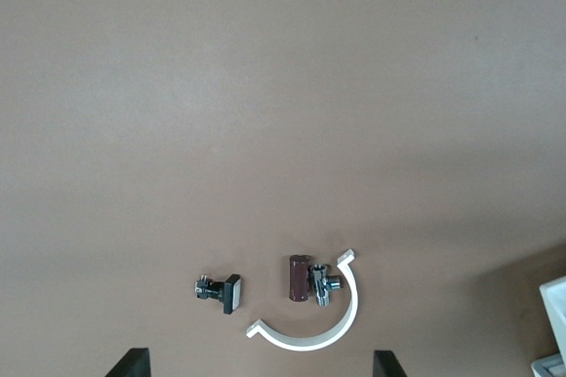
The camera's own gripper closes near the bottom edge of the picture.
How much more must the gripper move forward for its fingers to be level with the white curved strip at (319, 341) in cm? 38.4 centimeters
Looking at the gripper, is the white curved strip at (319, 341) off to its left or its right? right
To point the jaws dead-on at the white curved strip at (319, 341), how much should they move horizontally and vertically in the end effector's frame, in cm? right by 6.1 centimeters; down by 13.9 centimeters
